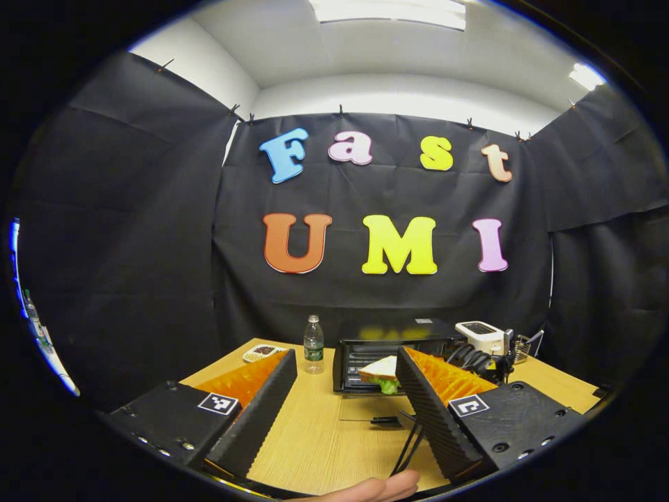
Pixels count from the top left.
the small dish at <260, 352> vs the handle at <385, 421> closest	The handle
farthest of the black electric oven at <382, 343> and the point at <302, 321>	The point at <302, 321>
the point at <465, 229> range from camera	0.881 m
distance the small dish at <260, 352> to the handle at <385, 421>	0.461 m
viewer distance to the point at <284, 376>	0.114 m
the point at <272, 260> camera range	0.925 m
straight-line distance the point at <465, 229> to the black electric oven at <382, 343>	0.745 m
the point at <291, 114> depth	1.052 m
